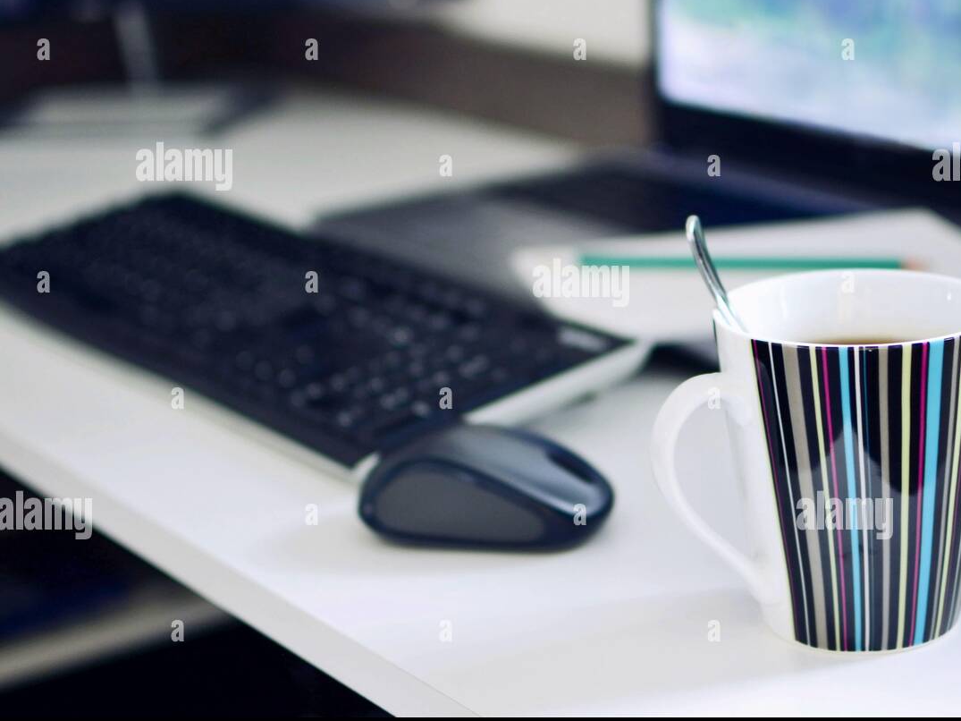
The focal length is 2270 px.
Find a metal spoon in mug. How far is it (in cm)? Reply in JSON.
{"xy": [710, 271], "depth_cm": 75.1}
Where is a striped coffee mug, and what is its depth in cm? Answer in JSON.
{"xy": [849, 447], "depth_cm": 71.6}
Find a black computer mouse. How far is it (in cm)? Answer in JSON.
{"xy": [484, 491], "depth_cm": 80.7}
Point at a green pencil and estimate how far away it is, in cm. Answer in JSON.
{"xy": [747, 262], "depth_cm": 99.4}
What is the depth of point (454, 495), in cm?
81.0
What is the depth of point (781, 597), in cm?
74.3
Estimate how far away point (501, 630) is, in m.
0.762
